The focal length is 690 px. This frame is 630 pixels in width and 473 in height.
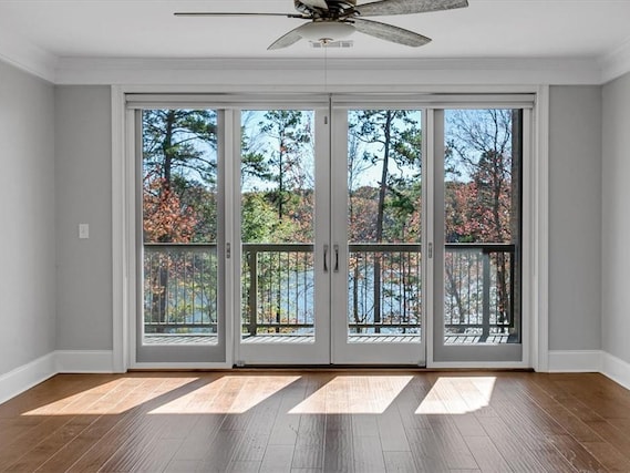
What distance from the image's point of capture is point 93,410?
4373mm

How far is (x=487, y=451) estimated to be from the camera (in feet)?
11.6

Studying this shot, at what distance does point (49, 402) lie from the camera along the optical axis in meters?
4.56

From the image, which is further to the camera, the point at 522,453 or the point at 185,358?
the point at 185,358

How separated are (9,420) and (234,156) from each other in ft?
8.24

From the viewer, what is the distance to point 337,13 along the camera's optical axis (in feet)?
9.91

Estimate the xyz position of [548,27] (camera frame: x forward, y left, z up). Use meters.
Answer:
(4.40, -1.51, 1.35)

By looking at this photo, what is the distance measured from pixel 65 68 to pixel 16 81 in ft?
2.10

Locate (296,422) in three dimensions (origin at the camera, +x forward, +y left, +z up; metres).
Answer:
(4.07, 0.11, -1.11)

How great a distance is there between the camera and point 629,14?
13.5 feet

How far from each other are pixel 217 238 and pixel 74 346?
1405 millimetres

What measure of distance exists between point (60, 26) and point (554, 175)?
12.3 ft

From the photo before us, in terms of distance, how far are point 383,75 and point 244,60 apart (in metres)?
1.10

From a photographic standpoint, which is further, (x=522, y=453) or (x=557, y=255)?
(x=557, y=255)

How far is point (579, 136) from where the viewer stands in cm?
536

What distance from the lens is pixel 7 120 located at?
4656 mm

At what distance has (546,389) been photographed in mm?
4847

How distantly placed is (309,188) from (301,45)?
1.17 metres

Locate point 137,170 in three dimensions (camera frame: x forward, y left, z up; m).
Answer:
(5.53, 1.42, 0.53)

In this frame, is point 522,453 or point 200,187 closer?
point 522,453

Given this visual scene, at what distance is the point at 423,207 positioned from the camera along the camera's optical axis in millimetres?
5491
